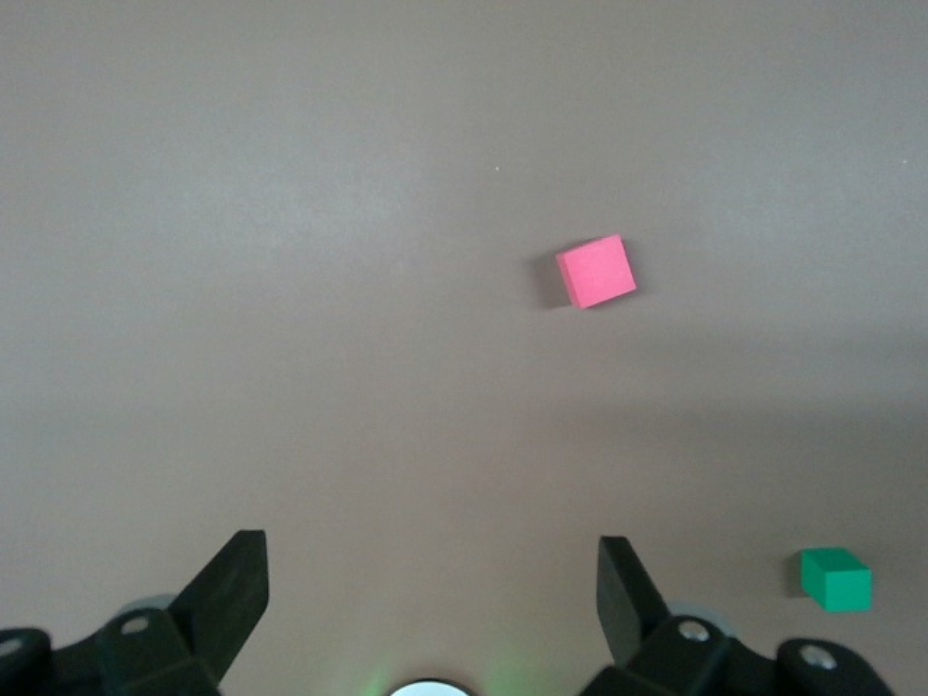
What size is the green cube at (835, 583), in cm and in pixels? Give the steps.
Real size ≈ 7.3 cm
Edges: (835, 547), (835, 612)
Size in pixels = 612 − 547 = 65 px
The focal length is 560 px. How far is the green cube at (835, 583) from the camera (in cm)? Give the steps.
Depth = focal length × real size / size in pixels = 560 × 7.3 / 65 = 62.9 cm
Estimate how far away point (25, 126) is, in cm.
62.5
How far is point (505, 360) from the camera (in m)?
0.646
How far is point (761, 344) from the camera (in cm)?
63.2
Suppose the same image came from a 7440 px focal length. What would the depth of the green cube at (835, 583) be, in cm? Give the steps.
Depth = focal length × real size / size in pixels = 7440 × 7.3 / 65 = 835.6 cm
